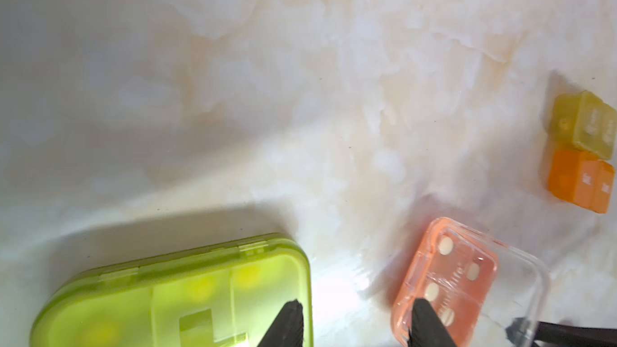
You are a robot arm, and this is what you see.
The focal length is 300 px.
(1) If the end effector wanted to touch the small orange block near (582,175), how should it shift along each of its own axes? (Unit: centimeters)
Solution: In the end effector's own frame, reaching the small orange block near (582,175) takes a move of 19.2 cm right, 4.1 cm down and 15.3 cm forward.
